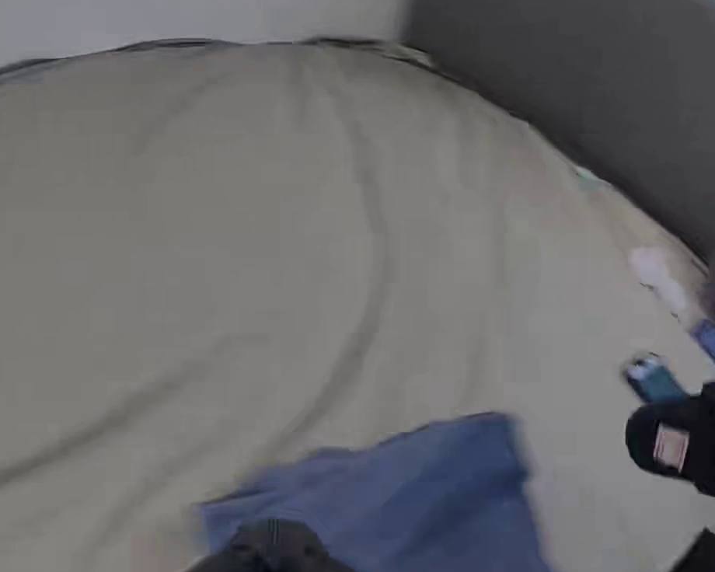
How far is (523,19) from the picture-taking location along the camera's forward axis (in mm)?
989

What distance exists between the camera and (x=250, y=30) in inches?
47.60

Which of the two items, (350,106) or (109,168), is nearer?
(109,168)

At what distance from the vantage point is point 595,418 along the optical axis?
420 mm

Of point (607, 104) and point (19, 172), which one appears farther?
point (607, 104)

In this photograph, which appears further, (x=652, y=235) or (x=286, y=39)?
(x=286, y=39)

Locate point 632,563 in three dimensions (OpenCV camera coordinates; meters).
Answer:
(0.262, 0.235, 0.301)

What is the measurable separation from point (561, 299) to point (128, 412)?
0.523 metres

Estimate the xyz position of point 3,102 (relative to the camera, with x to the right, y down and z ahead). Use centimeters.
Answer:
(-78.3, -45.7, 74.2)

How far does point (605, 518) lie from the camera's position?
333 millimetres

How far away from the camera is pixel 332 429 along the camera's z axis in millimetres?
349

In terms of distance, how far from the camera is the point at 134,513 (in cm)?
25.5

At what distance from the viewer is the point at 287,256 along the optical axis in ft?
1.629

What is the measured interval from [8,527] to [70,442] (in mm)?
86

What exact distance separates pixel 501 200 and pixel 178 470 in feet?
2.075

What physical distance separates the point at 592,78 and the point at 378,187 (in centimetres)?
65.8

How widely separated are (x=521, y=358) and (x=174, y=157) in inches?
21.89

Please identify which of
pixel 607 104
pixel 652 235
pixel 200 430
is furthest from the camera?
pixel 607 104

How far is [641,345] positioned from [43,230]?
0.792 m

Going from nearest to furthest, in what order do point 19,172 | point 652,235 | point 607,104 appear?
1. point 19,172
2. point 652,235
3. point 607,104

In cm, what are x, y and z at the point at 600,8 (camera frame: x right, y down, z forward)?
(56.7, -62.7, 79.1)

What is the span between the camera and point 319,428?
13.66 inches

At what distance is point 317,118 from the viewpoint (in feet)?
2.681
